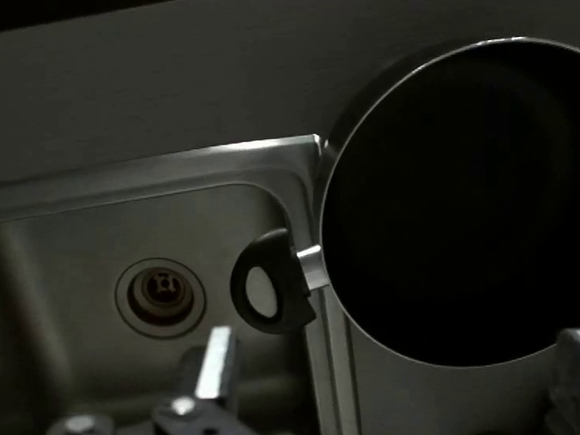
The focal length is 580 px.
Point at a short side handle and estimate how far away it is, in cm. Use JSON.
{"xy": [268, 254], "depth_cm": 42.8}
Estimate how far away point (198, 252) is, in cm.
73.4
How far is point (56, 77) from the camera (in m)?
0.470
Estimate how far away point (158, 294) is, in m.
0.760
